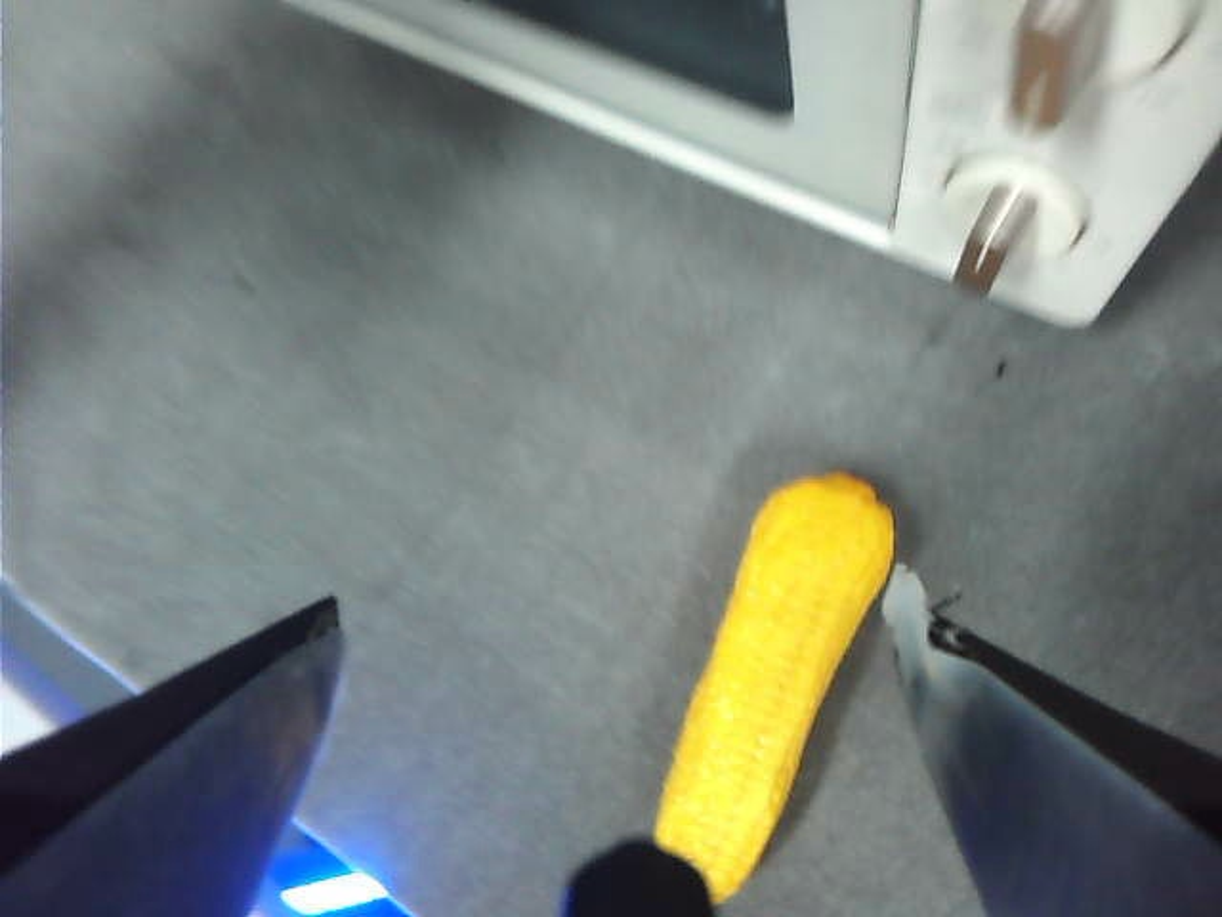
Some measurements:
> Point to the corn.
(783, 669)
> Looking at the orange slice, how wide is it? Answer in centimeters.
no orange slice visible
